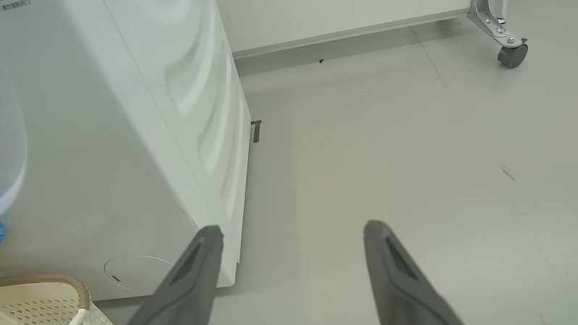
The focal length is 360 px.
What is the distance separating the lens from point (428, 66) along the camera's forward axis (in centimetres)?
87.4

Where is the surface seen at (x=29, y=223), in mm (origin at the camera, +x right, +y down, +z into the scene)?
(-294, 69, 402)

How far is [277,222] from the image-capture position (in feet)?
2.03

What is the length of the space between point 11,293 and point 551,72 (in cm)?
105.4

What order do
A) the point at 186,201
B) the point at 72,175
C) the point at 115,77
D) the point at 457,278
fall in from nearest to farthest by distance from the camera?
1. the point at 115,77
2. the point at 72,175
3. the point at 186,201
4. the point at 457,278

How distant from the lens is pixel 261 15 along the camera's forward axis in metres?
0.86

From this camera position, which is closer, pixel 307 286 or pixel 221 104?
pixel 307 286

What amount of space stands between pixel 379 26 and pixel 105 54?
766 mm

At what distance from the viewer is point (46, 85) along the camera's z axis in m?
0.28

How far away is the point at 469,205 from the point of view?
22.48 inches

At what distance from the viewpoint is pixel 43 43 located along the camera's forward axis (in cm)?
26.1

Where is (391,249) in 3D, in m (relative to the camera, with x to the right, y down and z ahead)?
(0.028, 0.024, 0.099)

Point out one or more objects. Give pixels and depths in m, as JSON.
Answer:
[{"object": "washing machine", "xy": [121, 109], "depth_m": 0.302}]

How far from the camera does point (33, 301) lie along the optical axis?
473 mm

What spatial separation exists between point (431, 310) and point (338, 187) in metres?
0.58

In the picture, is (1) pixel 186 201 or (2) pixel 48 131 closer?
(2) pixel 48 131

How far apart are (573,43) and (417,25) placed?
14.57 inches

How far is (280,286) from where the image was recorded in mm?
529
